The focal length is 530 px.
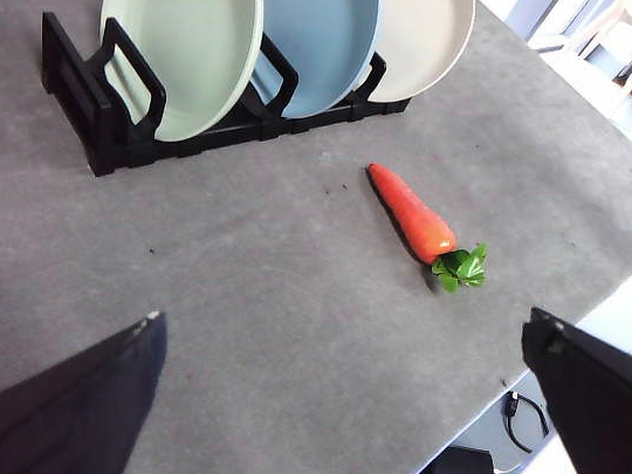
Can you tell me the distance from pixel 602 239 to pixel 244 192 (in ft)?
1.592

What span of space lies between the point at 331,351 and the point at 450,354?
0.119m

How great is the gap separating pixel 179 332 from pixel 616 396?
0.351m

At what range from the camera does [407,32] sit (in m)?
0.639

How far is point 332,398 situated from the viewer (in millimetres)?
419

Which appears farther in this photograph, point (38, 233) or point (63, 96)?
point (63, 96)

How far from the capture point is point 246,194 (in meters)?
0.513

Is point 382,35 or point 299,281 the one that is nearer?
point 299,281

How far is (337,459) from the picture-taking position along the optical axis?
0.393 meters

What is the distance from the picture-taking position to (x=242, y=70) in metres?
0.419

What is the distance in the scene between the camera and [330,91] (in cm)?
52.8

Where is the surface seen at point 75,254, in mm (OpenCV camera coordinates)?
(-181, 13, 416)

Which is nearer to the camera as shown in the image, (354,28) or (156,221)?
(156,221)

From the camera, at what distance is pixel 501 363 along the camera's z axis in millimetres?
503

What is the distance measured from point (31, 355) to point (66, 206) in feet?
0.414

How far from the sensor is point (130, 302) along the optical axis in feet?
1.339

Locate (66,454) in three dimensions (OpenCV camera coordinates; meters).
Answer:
(-0.042, 0.037, 0.095)

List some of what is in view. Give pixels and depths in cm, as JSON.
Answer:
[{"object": "rack", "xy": [94, 115], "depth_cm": 43.1}]
